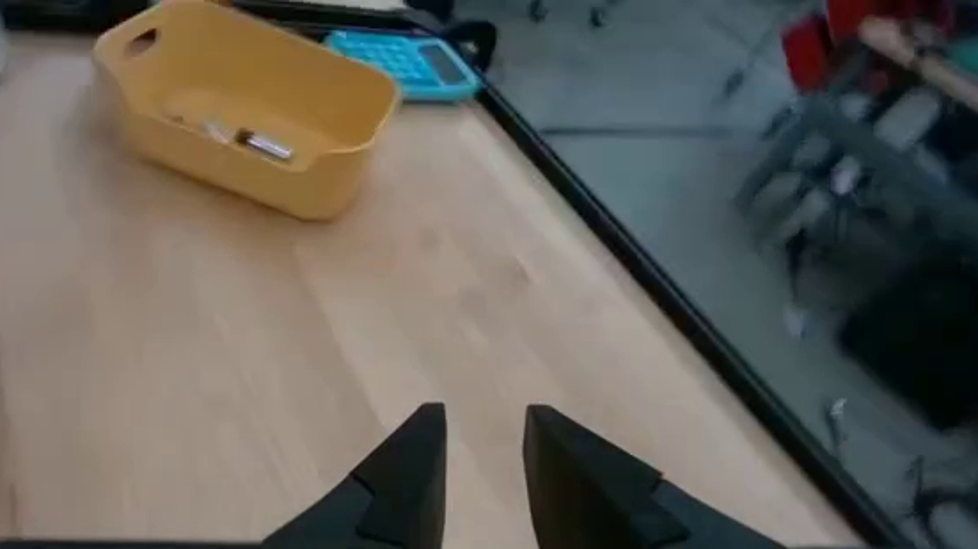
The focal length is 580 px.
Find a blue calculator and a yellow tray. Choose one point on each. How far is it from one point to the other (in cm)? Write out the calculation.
Blue calculator: at (418, 59), depth ≈ 63.1 cm
Yellow tray: at (215, 73), depth ≈ 49.4 cm
Difference in the image plane ≈ 18.7 cm
Depth difference = 63.1 - 49.4 = 13.7 cm
Straight-line distance = sqrt(difference in the image plane^2 + depth difference^2) = sqrt(18.7^2 + 13.7^2) = 23.2 cm
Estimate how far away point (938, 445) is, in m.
1.837
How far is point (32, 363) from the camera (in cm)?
30.6
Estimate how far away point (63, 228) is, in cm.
37.0
